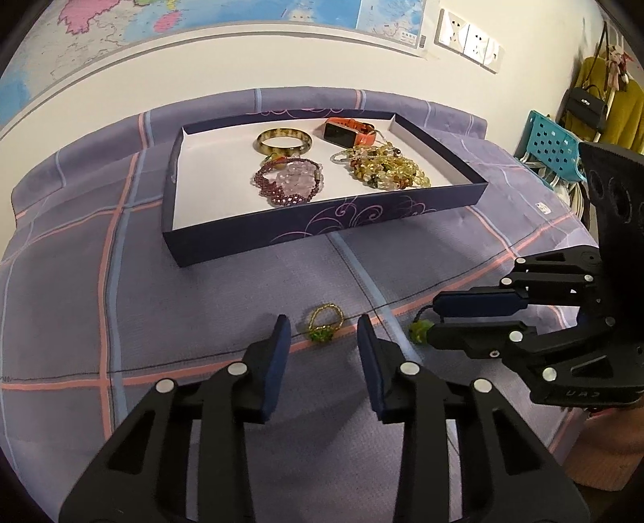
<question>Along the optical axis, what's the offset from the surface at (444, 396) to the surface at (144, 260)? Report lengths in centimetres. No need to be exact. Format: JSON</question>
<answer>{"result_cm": 8}</answer>
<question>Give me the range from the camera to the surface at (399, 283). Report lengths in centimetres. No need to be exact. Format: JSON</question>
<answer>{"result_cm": 16}</answer>
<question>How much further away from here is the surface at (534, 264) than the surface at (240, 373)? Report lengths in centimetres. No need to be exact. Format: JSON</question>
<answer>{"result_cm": 4}</answer>
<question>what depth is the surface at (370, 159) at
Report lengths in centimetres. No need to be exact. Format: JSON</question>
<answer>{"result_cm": 24}</answer>
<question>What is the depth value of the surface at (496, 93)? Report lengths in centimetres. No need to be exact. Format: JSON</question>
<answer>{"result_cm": 43}</answer>
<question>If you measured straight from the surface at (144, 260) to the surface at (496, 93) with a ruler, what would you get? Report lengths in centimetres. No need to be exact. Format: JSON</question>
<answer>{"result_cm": 81}</answer>
